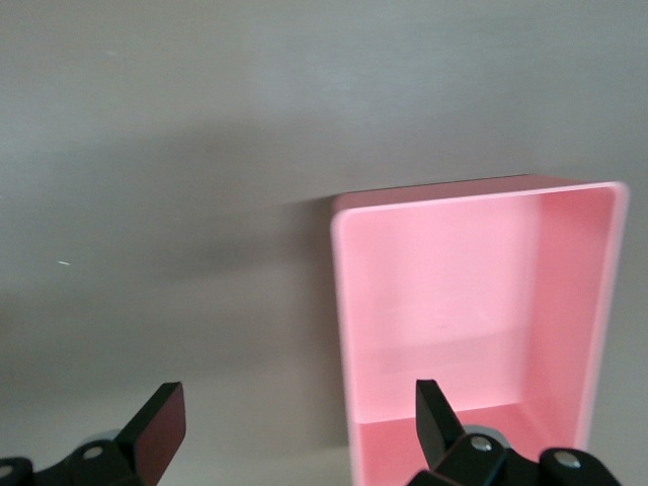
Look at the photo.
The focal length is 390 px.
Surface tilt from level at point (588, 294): 86 degrees
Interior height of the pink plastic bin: 0.090 metres
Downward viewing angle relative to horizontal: 71 degrees
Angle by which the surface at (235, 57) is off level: 0 degrees
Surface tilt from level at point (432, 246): 0 degrees
